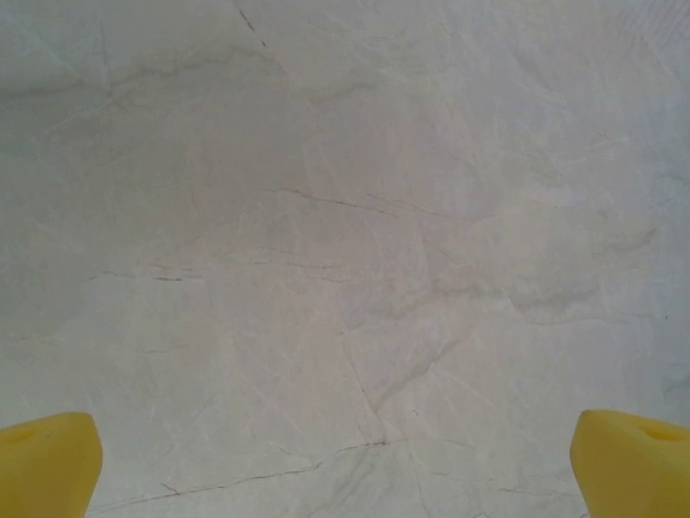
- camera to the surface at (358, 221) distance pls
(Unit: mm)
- 226 mm
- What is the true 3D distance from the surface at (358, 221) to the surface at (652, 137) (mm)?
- 304 mm
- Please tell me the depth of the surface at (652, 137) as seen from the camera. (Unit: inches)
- 15.3 in
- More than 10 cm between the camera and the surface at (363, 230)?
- yep
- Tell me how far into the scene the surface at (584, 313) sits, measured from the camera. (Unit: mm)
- 321 mm
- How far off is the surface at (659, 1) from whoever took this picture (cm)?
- 41.1 cm
